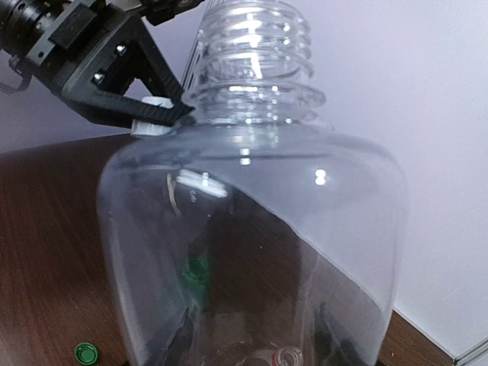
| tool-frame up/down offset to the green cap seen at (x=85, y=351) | down by 21 centimetres |
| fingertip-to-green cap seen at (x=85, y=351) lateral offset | left by 21 centimetres |
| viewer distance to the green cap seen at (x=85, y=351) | 24 centimetres |
